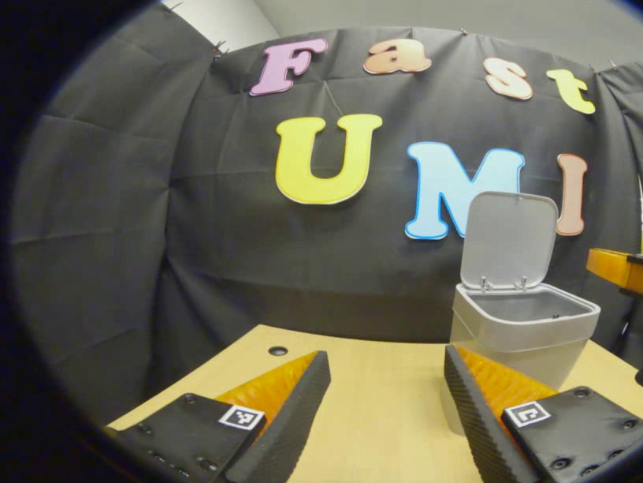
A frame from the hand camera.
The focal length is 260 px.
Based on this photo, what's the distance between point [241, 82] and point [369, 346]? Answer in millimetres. 1149 millimetres
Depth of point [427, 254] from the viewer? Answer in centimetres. 64.2 centimetres
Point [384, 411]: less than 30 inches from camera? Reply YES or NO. YES
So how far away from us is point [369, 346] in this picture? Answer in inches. 26.1 inches
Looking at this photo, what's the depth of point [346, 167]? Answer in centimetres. 68.8 centimetres
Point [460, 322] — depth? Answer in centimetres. 33.6 centimetres
